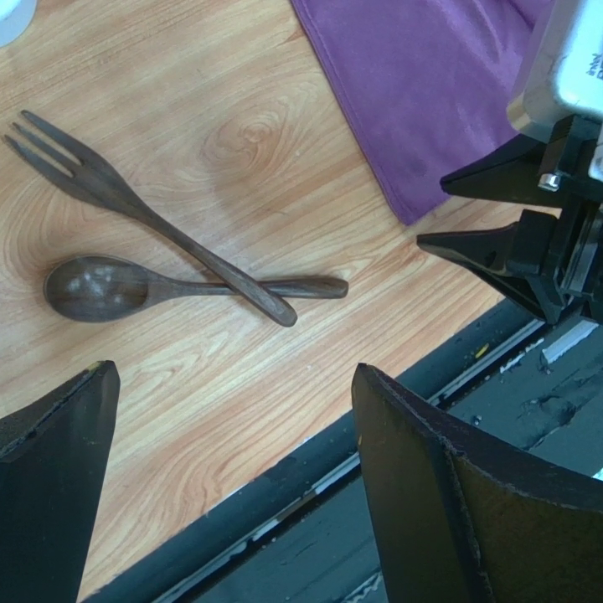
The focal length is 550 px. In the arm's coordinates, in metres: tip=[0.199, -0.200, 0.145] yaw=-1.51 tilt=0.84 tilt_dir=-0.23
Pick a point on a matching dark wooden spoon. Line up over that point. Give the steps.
Matching dark wooden spoon: at (100, 287)
Going straight down, the gripper lands at: (155, 321)
Error right in the picture ≈ -0.028 m
Error up in the picture ≈ 0.019 m
Picture right, in the arm's axes = (cos(yaw), sin(yaw)) = (cos(-1.51), sin(-1.51)) = (0.061, -0.998)
Picture up, in the arm's axes = (-sin(yaw), cos(yaw)) = (0.998, 0.061)
Move = error right * picture right + error up * picture up = -0.028 * (0.061, -0.998) + 0.019 * (0.998, 0.061) = (0.017, 0.029) m
New position = tip + move = (0.199, -0.200) + (0.017, 0.029) = (0.216, -0.171) m
Distance to move = sqrt(0.017^2 + 0.029^2) = 0.034 m
Lined up before moving (within 0.02 m)? 0.034 >= 0.02, so no
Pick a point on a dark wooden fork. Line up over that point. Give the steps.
Dark wooden fork: at (93, 182)
Going straight down, the gripper lands at: (155, 321)
Error right in the picture ≈ -0.031 m
Error up in the picture ≈ 0.068 m
Picture right, in the arm's axes = (cos(yaw), sin(yaw)) = (cos(-1.51), sin(-1.51)) = (0.061, -0.998)
Picture up, in the arm's axes = (-sin(yaw), cos(yaw)) = (0.998, 0.061)
Move = error right * picture right + error up * picture up = -0.031 * (0.061, -0.998) + 0.068 * (0.998, 0.061) = (0.066, 0.035) m
New position = tip + move = (0.199, -0.200) + (0.066, 0.035) = (0.265, -0.165) m
Distance to move = sqrt(0.066^2 + 0.035^2) = 0.075 m
Lined up before moving (within 0.02 m)? 0.075 >= 0.02, so no
